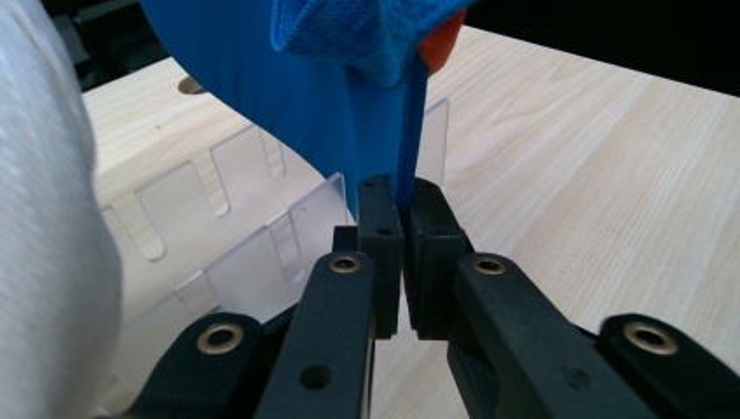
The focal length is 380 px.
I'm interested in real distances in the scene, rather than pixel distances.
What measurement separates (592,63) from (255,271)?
1.166 ft

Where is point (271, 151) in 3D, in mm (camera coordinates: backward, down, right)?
(-220, -34, -57)

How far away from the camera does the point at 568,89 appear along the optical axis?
0.319 metres

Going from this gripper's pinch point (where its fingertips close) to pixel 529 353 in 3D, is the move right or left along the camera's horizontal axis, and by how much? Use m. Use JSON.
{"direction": "right", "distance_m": 0.018}

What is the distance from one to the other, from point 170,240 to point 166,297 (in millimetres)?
77

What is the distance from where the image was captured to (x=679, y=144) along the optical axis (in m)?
0.265

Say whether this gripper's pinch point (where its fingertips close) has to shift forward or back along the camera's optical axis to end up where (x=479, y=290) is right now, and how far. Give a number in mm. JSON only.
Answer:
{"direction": "back", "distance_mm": 40}

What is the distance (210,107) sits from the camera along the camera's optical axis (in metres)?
0.337

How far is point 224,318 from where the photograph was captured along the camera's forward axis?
63mm

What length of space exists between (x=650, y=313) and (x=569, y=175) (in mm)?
100

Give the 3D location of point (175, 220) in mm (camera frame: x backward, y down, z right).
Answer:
(-188, 5, -97)

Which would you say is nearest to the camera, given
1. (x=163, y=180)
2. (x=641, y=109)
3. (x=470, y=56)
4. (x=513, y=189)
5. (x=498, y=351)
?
(x=498, y=351)

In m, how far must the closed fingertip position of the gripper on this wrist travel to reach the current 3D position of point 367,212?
0.016

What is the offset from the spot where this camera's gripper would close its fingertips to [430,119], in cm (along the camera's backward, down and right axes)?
(-8.4, -4.1, 2.6)

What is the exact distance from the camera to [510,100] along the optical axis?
31.4 cm

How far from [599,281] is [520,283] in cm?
15.7

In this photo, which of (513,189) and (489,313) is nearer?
(489,313)

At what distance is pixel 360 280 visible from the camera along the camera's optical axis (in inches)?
2.80

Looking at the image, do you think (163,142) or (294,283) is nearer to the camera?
(294,283)

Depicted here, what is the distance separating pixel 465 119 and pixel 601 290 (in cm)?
16.2

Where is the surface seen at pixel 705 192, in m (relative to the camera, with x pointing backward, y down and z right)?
(-0.232, -0.010, 0.207)

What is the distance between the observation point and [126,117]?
13.12 inches

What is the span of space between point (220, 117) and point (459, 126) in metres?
0.200

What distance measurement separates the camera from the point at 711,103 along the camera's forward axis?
29.4 cm

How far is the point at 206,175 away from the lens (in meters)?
0.194

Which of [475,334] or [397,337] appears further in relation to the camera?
[397,337]

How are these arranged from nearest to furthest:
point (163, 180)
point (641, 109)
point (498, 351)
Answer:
1. point (498, 351)
2. point (163, 180)
3. point (641, 109)
